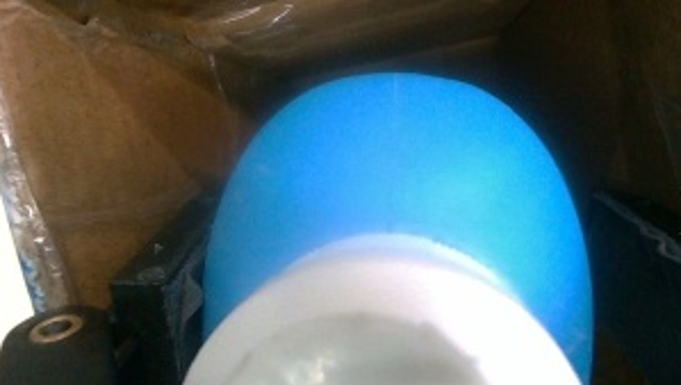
the spot at pixel (x=629, y=135) depth from viewpoint (inches):
4
the spot at pixel (x=661, y=48) depth from viewpoint (inches):
3
estimated depth of the spot at pixel (x=306, y=48) (inches):
6
the spot at pixel (x=272, y=37) camera distance (inches):
5
less depth (the spot at pixel (x=274, y=5) vs the spot at pixel (x=3, y=115)):
spot at pixel (x=3, y=115)
the spot at pixel (x=306, y=48) to the spot at pixel (x=3, y=115) dist (inches):
4
the spot at pixel (x=14, y=301) to the spot at pixel (x=272, y=37) straight line (inches):
9
